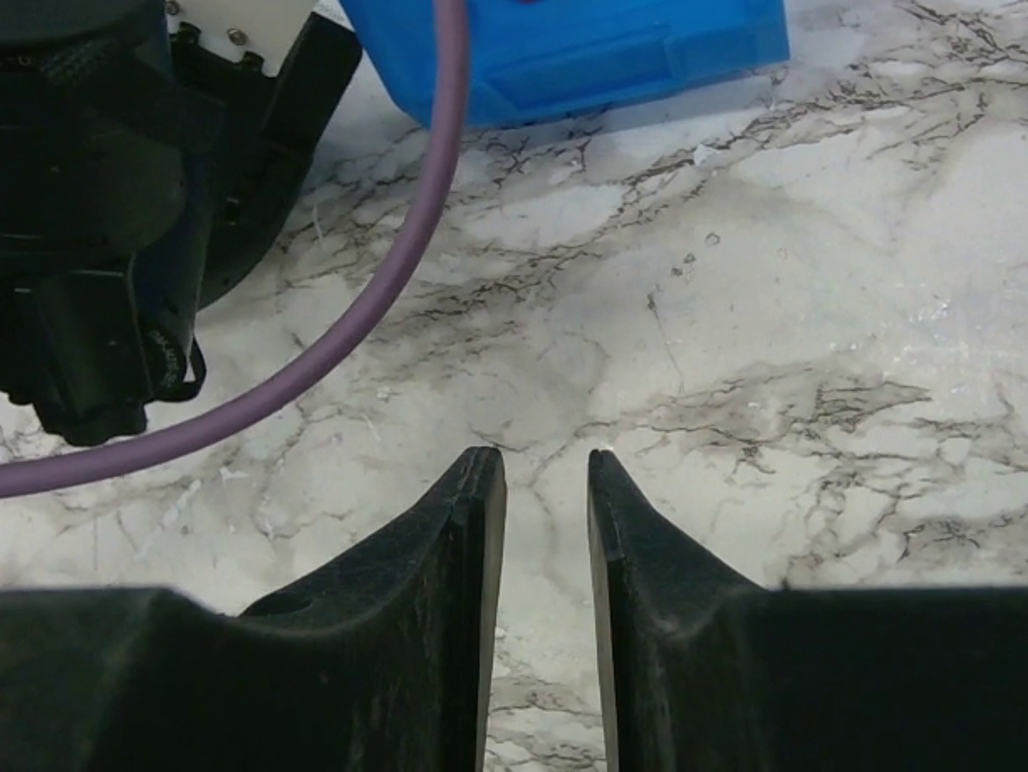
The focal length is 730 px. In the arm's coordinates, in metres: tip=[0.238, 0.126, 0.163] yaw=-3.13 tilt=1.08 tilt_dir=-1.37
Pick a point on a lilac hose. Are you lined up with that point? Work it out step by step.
Lilac hose: at (181, 443)
Going straight down, the gripper lands at: (691, 480)
Offset right in the picture ≈ -0.075 m
Offset up in the picture ≈ 0.006 m
Picture right, in the arm's axes = (cos(yaw), sin(yaw)) = (cos(-3.13), sin(-3.13)) = (-1.000, -0.012)
Picture up, in the arm's axes = (-sin(yaw), cos(yaw)) = (0.012, -1.000)
Move = offset right * picture right + offset up * picture up = -0.075 * (-1.000, -0.012) + 0.006 * (0.012, -1.000) = (0.075, -0.005) m
Goal = tip + move = (0.238, 0.126) + (0.075, -0.005) = (0.313, 0.121) m
Length of the move = sqrt(0.075^2 + (-0.005)^2) = 0.075 m
Lined up (within 0.02 m)? 0.075 >= 0.02, so no
